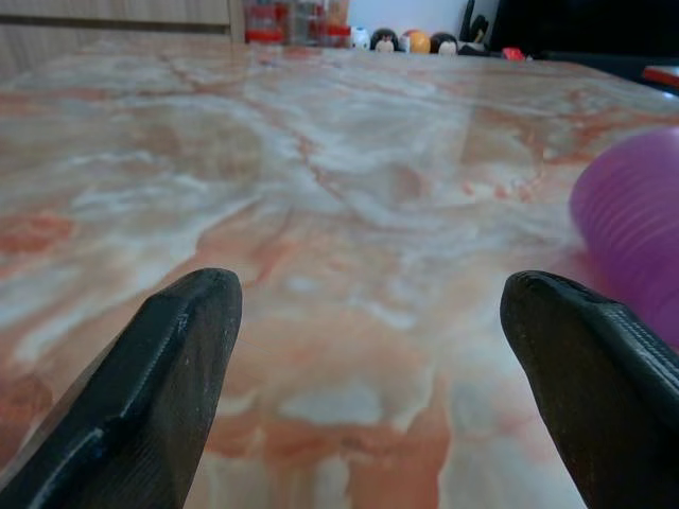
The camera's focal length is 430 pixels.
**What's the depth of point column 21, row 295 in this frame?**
188 mm

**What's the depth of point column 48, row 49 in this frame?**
987 mm

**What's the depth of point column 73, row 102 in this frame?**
424 mm

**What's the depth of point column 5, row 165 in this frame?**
293 mm

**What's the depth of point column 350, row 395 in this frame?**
156 mm

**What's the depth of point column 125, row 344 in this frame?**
65 mm

